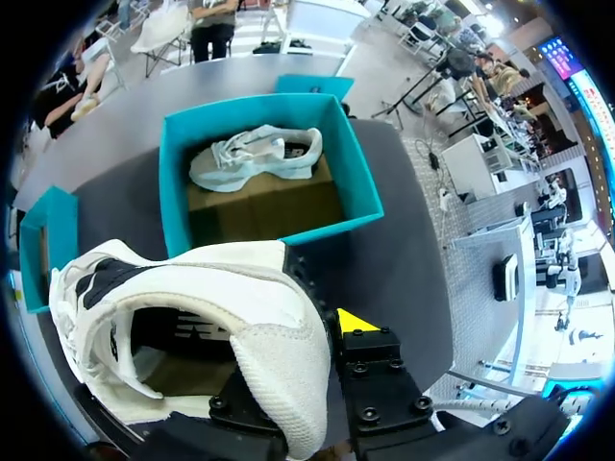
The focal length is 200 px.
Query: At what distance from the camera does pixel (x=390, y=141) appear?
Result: 0.594 meters
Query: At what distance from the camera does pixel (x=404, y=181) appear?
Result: 0.582 meters
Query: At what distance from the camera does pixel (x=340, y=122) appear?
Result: 0.388 meters
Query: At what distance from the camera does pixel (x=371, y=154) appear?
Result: 0.556 meters
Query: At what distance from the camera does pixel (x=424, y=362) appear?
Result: 0.515 meters
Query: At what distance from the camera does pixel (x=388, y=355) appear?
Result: 0.075 meters
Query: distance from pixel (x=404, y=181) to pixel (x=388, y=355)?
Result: 0.601 meters
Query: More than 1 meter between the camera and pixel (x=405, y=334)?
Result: No
